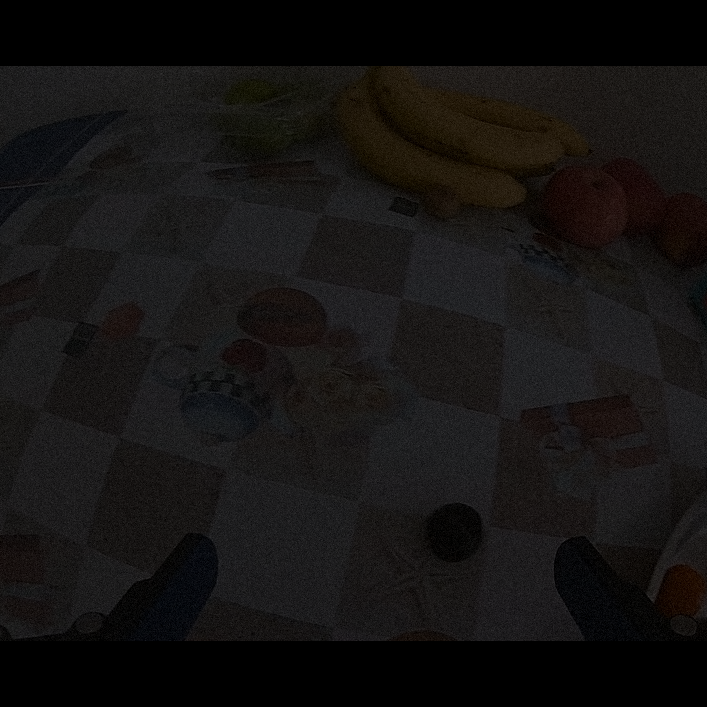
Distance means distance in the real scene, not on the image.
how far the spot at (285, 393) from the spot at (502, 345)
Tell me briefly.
5.1 inches
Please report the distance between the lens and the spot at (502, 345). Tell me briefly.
About 9.2 inches from the camera.
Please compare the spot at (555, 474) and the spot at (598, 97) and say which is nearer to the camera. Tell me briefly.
The spot at (555, 474), it seems.
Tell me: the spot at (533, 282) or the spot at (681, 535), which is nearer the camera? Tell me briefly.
The spot at (681, 535), I think.
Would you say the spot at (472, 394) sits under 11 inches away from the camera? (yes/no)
yes
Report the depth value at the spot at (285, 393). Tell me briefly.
8.2 inches from the camera.
